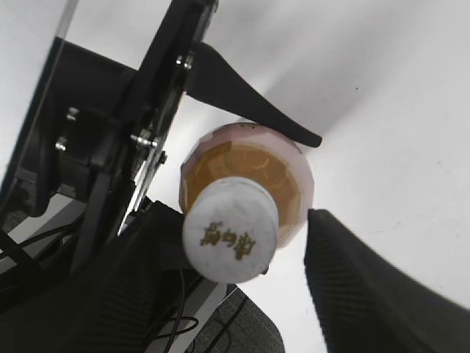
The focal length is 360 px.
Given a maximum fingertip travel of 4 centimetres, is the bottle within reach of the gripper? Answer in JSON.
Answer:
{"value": true}
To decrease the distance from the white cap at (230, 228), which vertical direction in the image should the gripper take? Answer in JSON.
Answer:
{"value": "up"}
